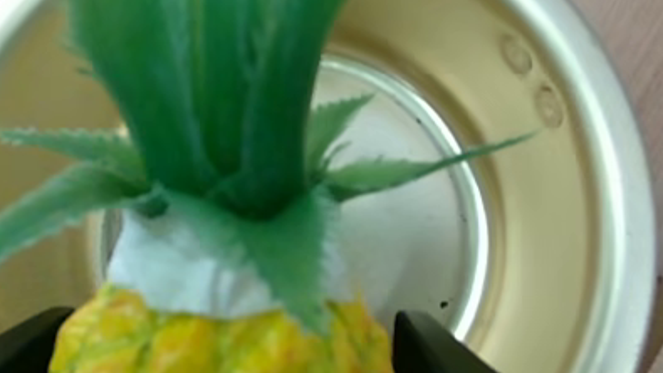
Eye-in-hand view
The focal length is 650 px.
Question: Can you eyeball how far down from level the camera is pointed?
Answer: 82 deg.

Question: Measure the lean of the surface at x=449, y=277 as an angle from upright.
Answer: 83 deg.

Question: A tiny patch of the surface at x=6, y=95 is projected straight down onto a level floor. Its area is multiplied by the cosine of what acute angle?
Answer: 80 deg.

